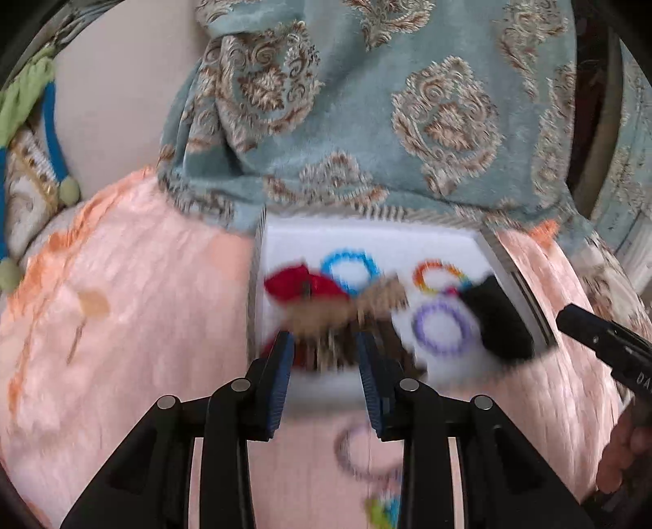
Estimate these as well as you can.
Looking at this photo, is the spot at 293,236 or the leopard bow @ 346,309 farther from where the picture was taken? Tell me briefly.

The spot at 293,236, I'd say.

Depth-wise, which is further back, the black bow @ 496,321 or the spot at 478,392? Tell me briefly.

I think the black bow @ 496,321.

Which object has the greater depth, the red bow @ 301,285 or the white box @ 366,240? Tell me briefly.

The white box is further away.

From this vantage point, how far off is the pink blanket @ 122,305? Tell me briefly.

That's 20.4 centimetres.

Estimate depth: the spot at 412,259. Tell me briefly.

It's about 29.5 centimetres away.

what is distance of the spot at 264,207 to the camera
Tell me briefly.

Its depth is about 27.1 centimetres.

